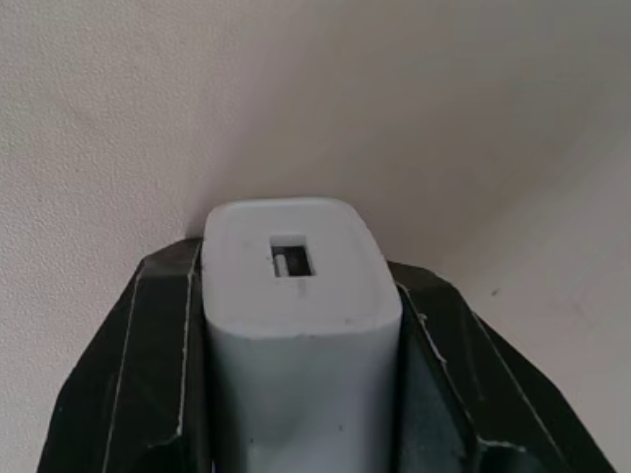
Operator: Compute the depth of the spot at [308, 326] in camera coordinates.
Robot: About 72mm
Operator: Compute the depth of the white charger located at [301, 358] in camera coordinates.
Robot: About 72mm
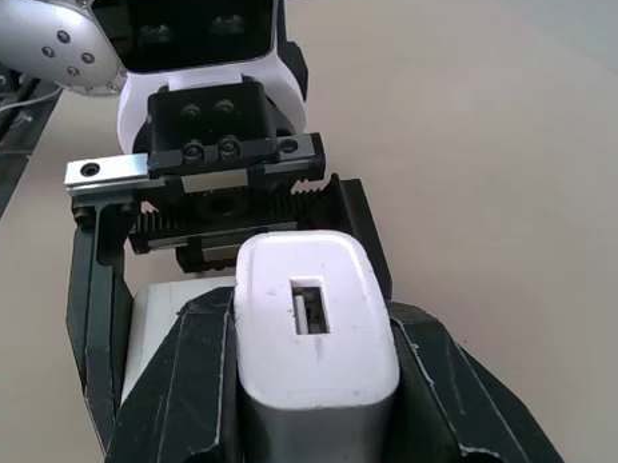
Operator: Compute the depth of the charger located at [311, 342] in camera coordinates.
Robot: About 76mm
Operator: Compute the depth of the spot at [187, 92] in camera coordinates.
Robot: About 152mm
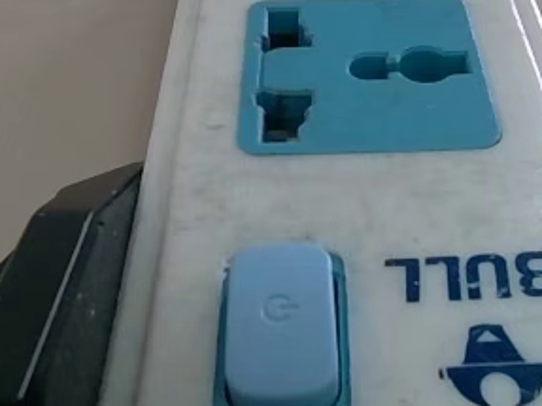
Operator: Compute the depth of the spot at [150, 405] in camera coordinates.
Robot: About 72mm
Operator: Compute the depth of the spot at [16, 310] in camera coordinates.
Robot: About 67mm
